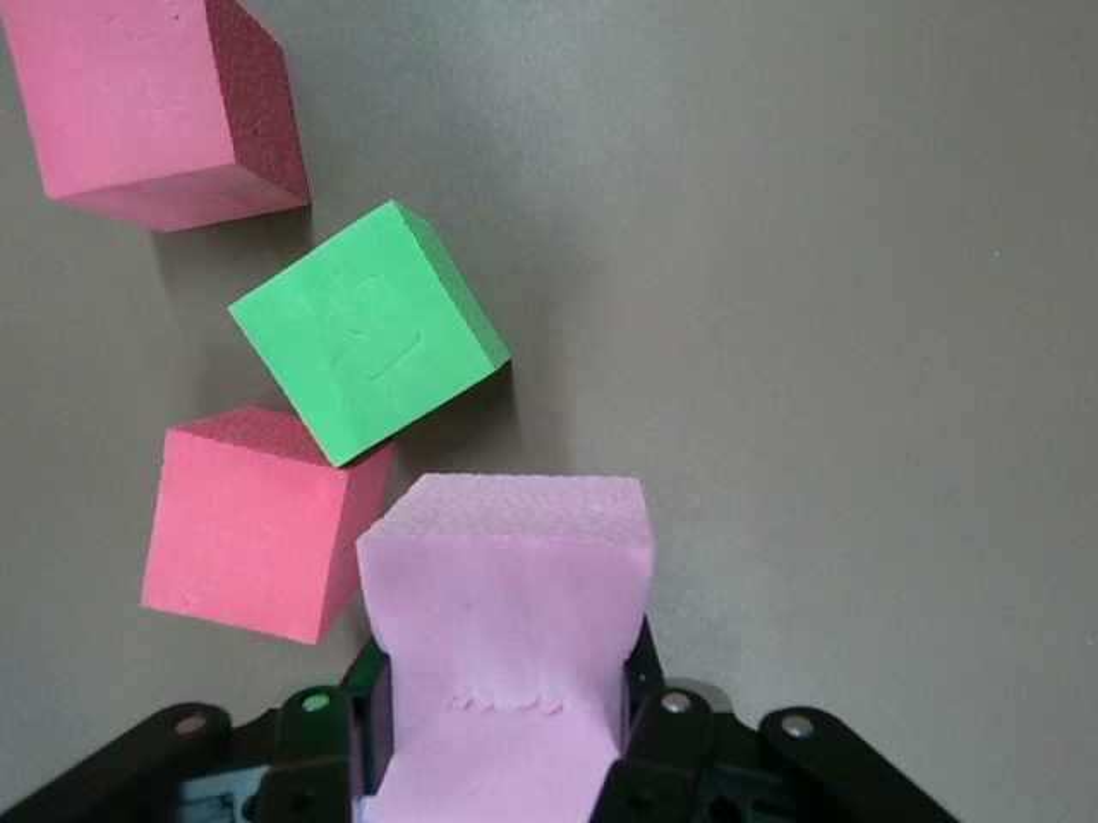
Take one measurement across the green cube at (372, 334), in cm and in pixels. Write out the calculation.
Actual size ≈ 6.0 cm
Opposite edges: (316, 247), (425, 415)
Size in the image = √((425 − 316)² + (415 − 247)²) = 200 px
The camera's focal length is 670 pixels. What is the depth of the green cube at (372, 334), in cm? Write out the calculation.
Distance = focal length × actual size ÷ size in the image = 670 × 6.0 ÷ 200 = 20.1 cm
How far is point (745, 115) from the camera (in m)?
0.25
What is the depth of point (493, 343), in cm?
23.5
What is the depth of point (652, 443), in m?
0.27
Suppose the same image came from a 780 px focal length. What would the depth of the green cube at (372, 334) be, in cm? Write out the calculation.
Distance = focal length × actual size ÷ size in the image = 780 × 6.0 ÷ 200 = 23.4 cm
